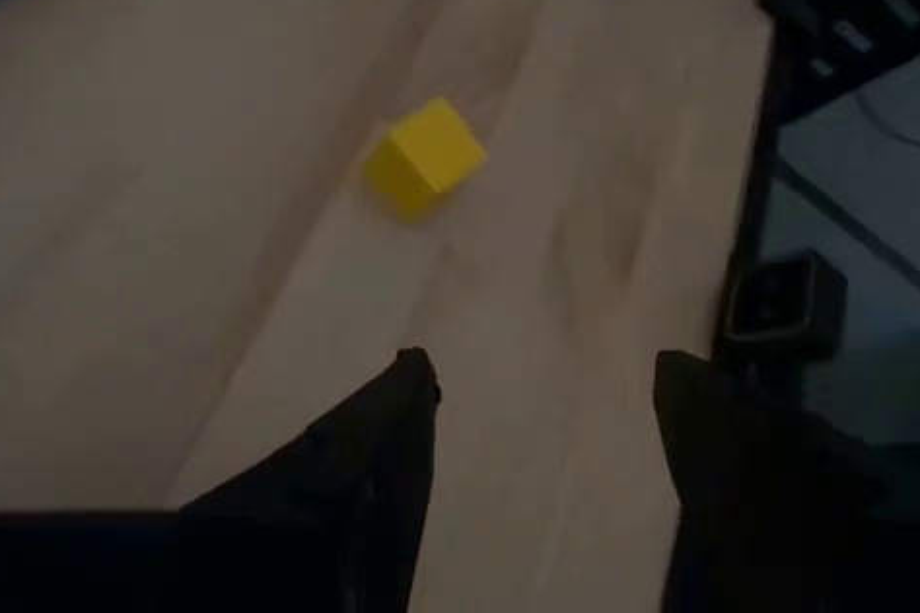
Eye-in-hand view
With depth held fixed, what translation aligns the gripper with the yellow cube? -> Correction is 3.6cm left and 1.5cm up.
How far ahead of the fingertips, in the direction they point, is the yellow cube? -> Still 14.0cm.
